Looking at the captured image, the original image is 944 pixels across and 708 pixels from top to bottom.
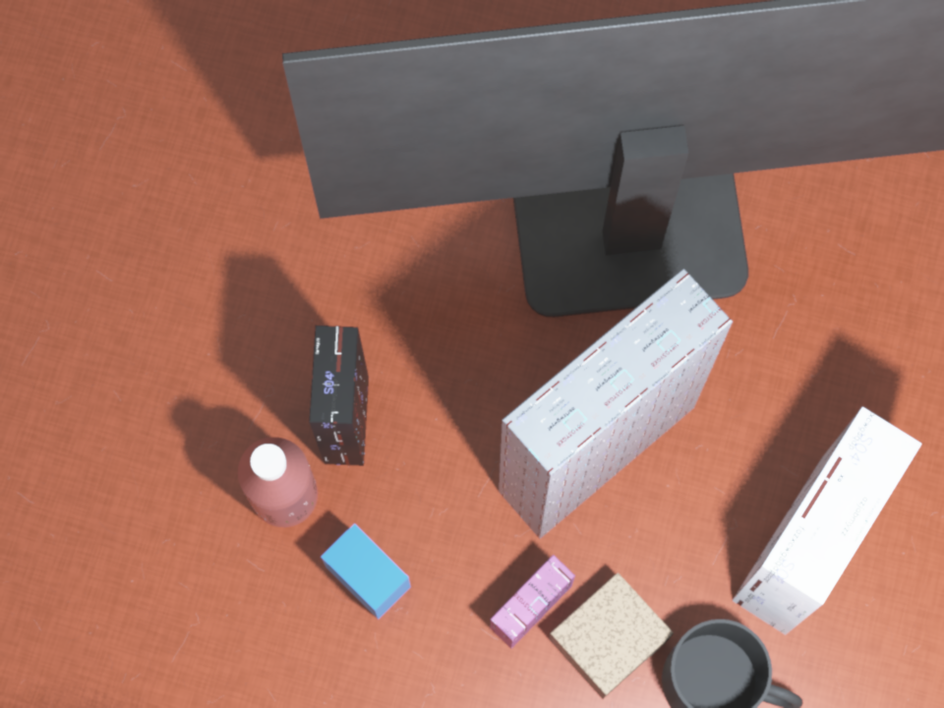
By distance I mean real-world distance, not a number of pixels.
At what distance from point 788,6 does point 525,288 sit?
533 mm

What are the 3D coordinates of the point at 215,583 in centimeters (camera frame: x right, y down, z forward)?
(-24.2, 21.7, 192.7)

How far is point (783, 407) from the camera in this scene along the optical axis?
196.8 centimetres

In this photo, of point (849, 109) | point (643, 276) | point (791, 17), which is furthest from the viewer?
point (643, 276)

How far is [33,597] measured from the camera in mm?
1924

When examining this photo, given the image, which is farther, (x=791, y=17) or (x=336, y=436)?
(x=336, y=436)

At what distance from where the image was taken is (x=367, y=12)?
81.66 inches

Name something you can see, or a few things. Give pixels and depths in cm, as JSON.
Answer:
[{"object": "block", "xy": [366, 571], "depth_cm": 186.4}]

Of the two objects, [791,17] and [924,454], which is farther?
[924,454]

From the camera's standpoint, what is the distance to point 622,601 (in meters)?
1.871

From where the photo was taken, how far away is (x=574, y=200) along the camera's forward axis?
2012mm

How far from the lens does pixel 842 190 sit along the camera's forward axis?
2.024m

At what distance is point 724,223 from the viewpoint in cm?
200.5

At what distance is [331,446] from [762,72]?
1.738ft

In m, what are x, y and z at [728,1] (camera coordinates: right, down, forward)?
(0.260, -0.358, 2.076)

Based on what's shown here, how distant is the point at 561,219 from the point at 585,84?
385mm

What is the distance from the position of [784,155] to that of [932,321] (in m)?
0.260

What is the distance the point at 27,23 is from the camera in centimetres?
207.2
